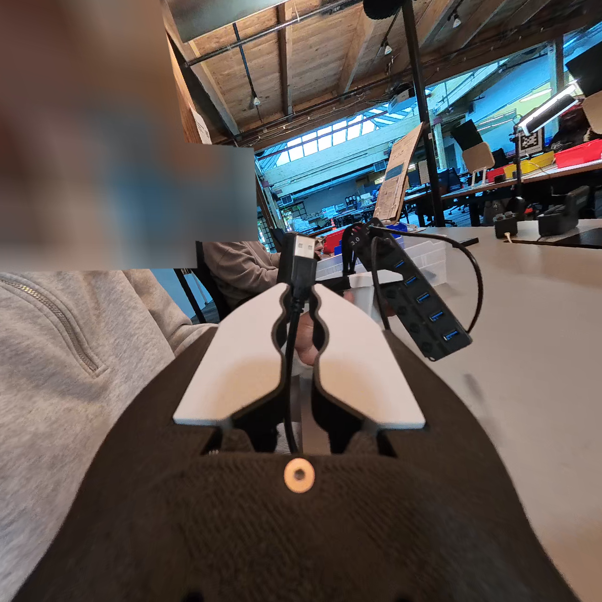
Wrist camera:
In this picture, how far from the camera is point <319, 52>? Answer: It's roughly 422.3 centimetres from the lens.
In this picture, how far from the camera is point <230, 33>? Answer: It's roughly 321.8 centimetres from the lens.
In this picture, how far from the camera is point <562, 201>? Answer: It's roughly 186.5 centimetres from the lens.
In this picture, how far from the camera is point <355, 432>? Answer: It's roughly 6.8 centimetres from the lens.
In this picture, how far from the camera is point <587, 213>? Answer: It's roughly 189.6 centimetres from the lens.
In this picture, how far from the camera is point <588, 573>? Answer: It's roughly 13.2 centimetres from the lens.
